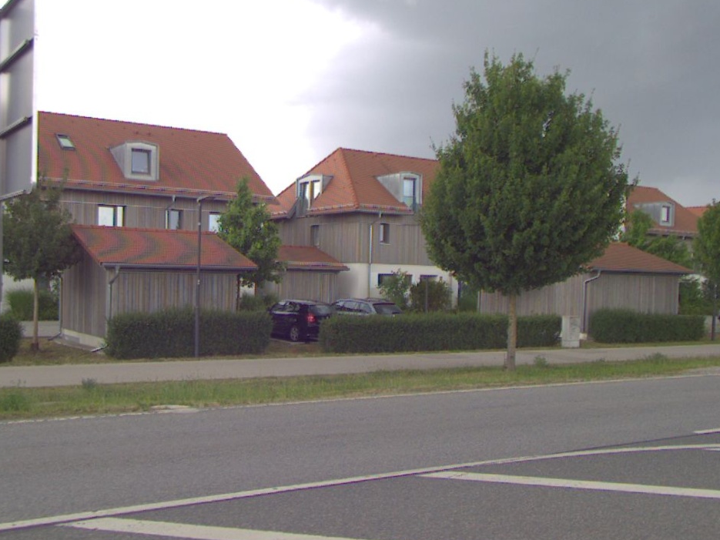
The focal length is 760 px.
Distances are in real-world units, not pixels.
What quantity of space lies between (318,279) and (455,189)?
24.8 metres

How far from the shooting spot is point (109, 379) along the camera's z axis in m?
14.8

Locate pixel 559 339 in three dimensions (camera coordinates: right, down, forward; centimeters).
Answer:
(710, 244, 2898)

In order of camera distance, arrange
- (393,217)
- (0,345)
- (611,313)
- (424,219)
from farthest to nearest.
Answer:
(393,217), (611,313), (424,219), (0,345)

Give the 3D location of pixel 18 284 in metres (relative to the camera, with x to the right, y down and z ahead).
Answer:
(-14.23, 0.57, 29.92)

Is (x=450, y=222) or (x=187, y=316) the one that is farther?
(x=187, y=316)

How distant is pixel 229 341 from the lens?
70.4 ft

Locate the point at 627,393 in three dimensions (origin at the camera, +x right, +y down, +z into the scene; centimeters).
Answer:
(385, 174, 1182)

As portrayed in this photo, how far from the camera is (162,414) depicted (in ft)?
27.6

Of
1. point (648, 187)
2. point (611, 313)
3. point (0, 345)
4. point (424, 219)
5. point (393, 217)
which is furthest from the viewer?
point (648, 187)

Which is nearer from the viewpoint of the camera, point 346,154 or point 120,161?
point 120,161

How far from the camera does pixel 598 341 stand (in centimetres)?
2933

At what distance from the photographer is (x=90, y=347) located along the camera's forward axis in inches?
797

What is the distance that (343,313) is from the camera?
23.7m

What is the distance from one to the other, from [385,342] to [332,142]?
27.1 m

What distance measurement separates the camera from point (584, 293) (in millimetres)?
32674

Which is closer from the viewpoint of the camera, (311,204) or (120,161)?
(120,161)

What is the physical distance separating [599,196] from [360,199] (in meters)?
25.2

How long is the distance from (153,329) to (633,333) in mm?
21626

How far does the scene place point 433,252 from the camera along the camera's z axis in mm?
19320

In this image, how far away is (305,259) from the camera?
42.0m

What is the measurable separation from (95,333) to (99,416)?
14402 mm

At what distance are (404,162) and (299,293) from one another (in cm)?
1406
